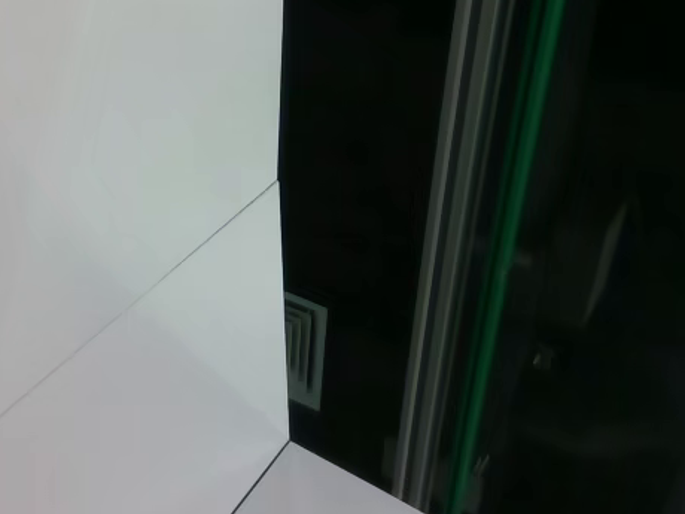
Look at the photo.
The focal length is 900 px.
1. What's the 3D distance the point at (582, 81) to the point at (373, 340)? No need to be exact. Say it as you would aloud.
one hundred fourteen centimetres
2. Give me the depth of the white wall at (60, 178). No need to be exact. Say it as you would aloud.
sixty-three centimetres
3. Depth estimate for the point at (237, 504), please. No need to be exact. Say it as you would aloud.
one hundred eight centimetres
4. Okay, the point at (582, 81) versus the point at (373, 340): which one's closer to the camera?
the point at (582, 81)
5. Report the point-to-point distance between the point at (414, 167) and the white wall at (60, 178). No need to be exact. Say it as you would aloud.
two hundred fourteen centimetres
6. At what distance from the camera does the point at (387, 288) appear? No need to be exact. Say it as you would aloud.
two hundred ninety-eight centimetres
